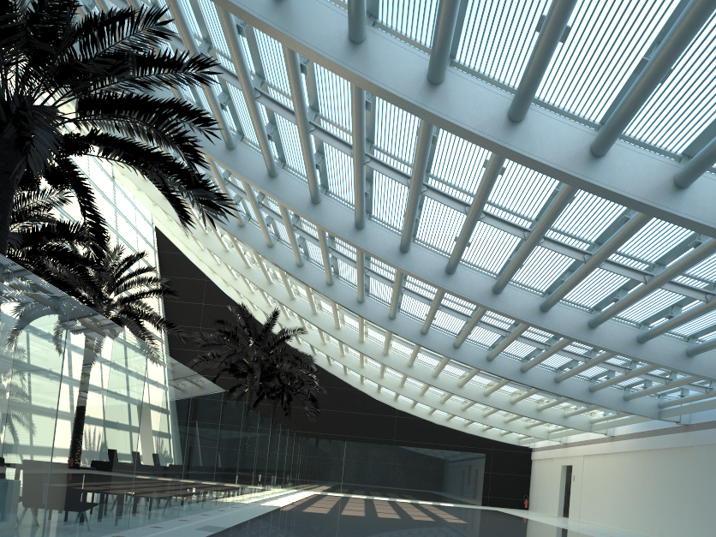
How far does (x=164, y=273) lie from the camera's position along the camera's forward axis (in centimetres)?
4015

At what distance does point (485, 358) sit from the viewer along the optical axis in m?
20.0

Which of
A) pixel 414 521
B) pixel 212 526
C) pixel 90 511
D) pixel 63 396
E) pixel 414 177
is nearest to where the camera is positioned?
pixel 63 396

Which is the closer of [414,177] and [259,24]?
[259,24]

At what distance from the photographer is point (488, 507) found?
35500 millimetres

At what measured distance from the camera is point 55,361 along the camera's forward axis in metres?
7.62

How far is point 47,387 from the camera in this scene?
24.4 feet

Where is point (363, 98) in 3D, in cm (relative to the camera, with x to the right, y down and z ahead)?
(8, -204, 991)

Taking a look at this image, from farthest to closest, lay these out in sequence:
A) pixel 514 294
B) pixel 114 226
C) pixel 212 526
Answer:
pixel 114 226 > pixel 514 294 > pixel 212 526

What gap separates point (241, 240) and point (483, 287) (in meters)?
8.71

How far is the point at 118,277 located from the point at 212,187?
38.0 feet

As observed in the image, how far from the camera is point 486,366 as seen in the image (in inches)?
785

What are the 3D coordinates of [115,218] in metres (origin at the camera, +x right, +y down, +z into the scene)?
(-10.45, -2.03, 33.67)

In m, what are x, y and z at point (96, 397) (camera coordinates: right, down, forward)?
(-3.08, 1.51, 8.76)

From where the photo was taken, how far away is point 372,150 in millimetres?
12051

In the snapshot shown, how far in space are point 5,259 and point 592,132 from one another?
598 cm

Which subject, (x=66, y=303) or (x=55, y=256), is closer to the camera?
(x=66, y=303)

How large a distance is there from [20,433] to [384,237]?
28.7 ft

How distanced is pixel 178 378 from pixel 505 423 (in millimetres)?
21699

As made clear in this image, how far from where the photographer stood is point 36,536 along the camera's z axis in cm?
719

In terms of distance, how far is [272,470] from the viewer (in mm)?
25645

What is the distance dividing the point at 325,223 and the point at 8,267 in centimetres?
833

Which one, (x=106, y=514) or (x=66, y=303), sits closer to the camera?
(x=66, y=303)
